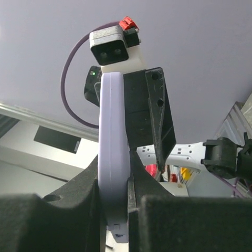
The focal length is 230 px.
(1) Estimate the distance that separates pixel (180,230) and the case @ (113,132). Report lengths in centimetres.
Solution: 7.4 centimetres.
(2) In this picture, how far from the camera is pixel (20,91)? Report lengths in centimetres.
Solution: 87.8 centimetres.
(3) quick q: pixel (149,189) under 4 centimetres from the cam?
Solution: No.
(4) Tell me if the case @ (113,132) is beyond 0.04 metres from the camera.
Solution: Yes.
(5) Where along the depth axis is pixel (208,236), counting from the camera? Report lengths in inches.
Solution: 1.2 inches.
